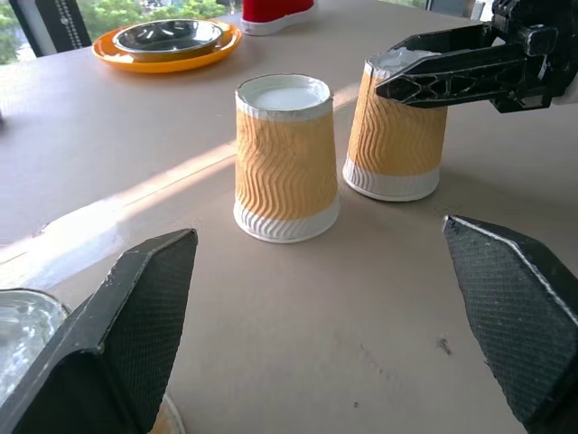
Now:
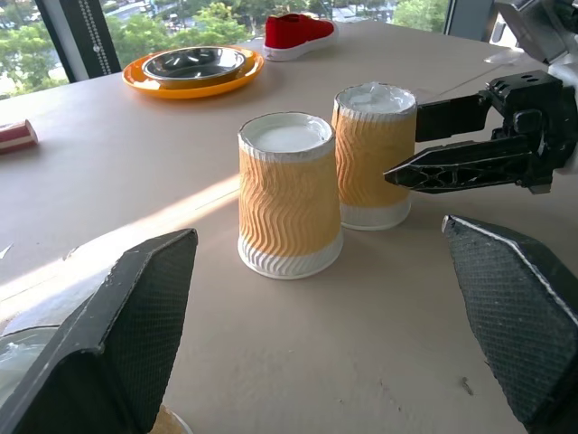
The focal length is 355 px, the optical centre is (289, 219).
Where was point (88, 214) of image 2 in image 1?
[60, 189]
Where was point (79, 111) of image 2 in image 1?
[46, 87]
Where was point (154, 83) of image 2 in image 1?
[127, 57]
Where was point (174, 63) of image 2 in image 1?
[148, 36]
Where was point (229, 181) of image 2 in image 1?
[212, 152]
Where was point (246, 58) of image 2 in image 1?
[223, 31]
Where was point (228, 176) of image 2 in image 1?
[210, 148]
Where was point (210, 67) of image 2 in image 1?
[186, 41]
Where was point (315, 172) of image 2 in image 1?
[308, 129]
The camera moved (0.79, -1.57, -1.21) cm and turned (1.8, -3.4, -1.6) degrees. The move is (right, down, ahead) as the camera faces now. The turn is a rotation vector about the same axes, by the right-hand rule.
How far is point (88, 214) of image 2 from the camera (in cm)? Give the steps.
Match in image 1: (60, 189)
Lens distortion: small
Without the rotation = (60, 189) rotated by (-1.8, 3.4, 1.6) degrees = (90, 195)
Disparity in y = 195 - 214 = -19 px
Pixels from centre = 195 - 219 = -24 px
Depth = (focal length · move down - pixels from centre · move ahead) / disparity = (355 · (-1.57) - (-24) · (-1.21)) / (-19) = (-557.35 - 29.04) / (-19) = -586.39 / (-19) = 30.9 cm
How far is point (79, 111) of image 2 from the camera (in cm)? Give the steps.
Match in image 1: (46, 87)
Lens distortion: too large to triangulate
Depth by eye ≈ 48.9 cm
